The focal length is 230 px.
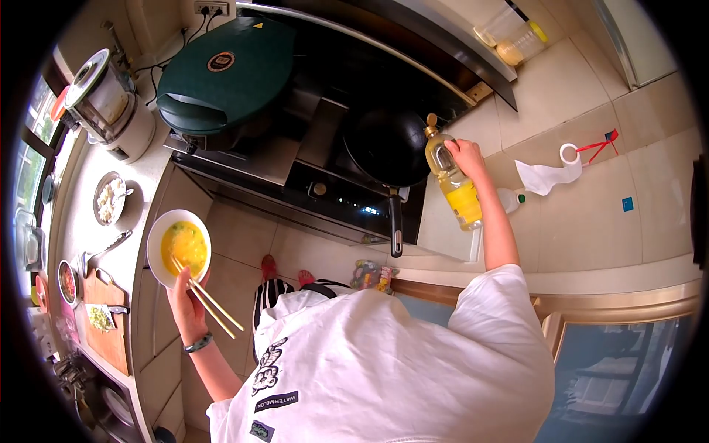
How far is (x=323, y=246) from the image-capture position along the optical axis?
141.5 centimetres

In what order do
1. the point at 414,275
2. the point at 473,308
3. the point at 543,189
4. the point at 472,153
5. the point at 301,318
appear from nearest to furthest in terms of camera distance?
1. the point at 473,308
2. the point at 301,318
3. the point at 472,153
4. the point at 543,189
5. the point at 414,275

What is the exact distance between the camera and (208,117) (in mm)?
344

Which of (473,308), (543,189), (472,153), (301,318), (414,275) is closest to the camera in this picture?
(473,308)

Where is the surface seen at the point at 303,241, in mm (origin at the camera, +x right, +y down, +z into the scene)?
(-364, 176, 1398)

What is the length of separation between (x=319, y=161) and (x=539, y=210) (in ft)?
2.596

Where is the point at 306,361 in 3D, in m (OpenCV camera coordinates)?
(-0.072, 0.194, 0.245)

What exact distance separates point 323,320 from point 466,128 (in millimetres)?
800

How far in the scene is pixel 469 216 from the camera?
50.9cm

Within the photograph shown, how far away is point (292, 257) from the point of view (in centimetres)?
139.1

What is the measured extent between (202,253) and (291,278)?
1082 millimetres

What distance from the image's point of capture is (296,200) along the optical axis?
1.049 meters

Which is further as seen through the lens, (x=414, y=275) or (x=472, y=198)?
(x=414, y=275)

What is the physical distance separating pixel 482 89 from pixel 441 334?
74.8cm

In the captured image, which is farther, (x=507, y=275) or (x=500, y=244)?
(x=500, y=244)

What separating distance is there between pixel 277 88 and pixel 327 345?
1.561 ft

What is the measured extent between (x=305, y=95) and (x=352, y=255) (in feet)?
3.530

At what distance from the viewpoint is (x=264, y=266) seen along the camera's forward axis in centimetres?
126.3

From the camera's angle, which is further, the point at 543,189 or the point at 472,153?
the point at 543,189

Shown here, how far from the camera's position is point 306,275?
54.05 inches

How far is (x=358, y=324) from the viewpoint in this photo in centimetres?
31.7

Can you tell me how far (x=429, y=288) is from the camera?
1413 millimetres

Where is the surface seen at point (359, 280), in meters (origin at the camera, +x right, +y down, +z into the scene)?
(-0.013, 0.416, 1.364)
